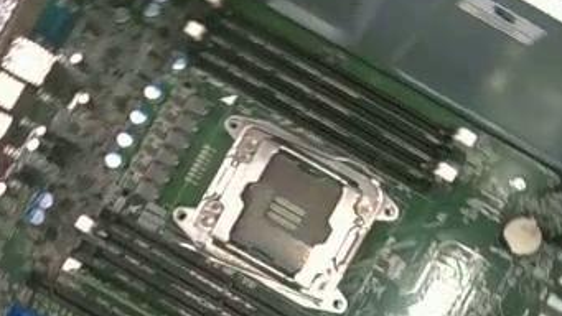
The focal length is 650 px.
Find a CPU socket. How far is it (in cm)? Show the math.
Pixel: (287, 213)
Opposite edges: (217, 174), (354, 252)
Apparent size = √((354 - 217)² + (252 - 174)²) = 158 px
Physical size ≈ 8.2 cm
Distance = focal length · physical size / apparent size = 650 · 8.2 / 158 = 33.7 cm
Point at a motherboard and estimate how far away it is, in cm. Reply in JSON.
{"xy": [224, 214], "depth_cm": 33.7}
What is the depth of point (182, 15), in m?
0.347
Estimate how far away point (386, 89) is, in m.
0.346
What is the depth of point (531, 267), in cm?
34.1
